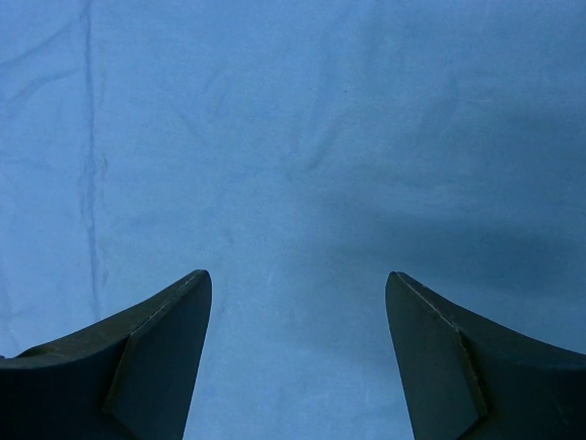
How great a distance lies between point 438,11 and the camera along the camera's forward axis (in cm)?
17.4

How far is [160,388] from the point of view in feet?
0.325

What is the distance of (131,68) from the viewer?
0.759 ft

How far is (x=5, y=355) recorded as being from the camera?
322mm

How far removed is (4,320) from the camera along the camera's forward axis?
31.4 cm

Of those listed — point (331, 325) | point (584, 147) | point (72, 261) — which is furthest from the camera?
point (72, 261)

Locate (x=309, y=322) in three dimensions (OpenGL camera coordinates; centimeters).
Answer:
(0.9, -5.8, -22.5)

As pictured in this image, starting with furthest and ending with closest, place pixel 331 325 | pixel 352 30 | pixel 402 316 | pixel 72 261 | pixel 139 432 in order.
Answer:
pixel 72 261
pixel 331 325
pixel 352 30
pixel 402 316
pixel 139 432

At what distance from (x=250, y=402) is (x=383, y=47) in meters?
0.218

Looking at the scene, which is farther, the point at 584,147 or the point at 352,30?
the point at 352,30

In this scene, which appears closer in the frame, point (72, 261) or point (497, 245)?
point (497, 245)

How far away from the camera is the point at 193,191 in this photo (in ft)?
0.766

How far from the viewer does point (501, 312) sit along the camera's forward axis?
19.0 centimetres

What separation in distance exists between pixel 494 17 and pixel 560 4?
0.024m

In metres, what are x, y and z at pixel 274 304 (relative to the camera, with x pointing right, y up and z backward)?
(-0.010, -0.049, -0.231)

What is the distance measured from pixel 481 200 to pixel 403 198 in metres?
0.035

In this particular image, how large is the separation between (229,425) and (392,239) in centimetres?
16.7

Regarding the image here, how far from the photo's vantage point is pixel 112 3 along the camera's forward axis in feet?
0.746

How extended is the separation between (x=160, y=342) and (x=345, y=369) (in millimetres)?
149

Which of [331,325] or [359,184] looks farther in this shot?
[331,325]

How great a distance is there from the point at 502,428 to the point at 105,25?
0.872ft

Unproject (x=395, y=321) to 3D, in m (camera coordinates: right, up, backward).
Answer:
(0.035, -0.034, -0.132)

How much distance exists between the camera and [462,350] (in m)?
0.077
